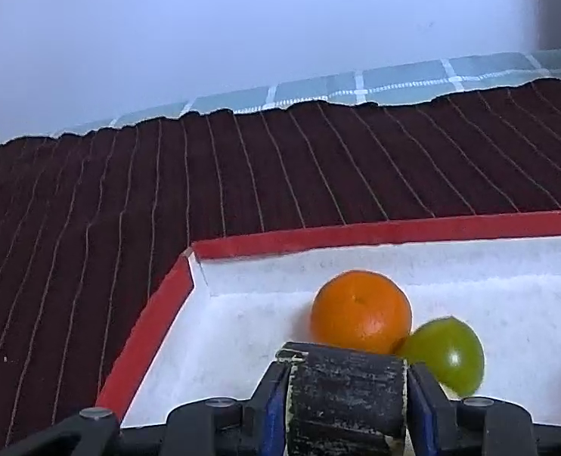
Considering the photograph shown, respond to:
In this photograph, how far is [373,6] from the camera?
758 millimetres

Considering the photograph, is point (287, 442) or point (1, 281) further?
point (1, 281)

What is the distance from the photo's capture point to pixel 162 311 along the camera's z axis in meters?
0.260

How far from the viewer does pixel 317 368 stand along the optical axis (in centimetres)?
13.4

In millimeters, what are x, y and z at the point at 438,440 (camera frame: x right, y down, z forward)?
(29, 40, 98)

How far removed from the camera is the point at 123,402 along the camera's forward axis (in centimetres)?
22.0

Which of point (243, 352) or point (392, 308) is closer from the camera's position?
point (392, 308)

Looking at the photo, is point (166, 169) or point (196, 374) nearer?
point (196, 374)

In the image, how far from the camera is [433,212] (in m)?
0.329

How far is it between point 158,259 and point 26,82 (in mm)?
743

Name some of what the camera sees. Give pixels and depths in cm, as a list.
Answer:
- red-rimmed white tray (143, 335): 24.4 cm
- green fruit (445, 354): 19.9 cm

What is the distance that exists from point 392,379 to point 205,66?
2.603ft

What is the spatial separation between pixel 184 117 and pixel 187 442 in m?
0.478

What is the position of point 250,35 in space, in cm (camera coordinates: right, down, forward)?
(-4.9, -28.7, 81.5)

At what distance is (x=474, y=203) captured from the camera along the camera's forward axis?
329mm

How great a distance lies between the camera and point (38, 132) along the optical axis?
0.976 metres

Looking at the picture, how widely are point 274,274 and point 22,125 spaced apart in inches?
34.20

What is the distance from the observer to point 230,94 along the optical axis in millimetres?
589
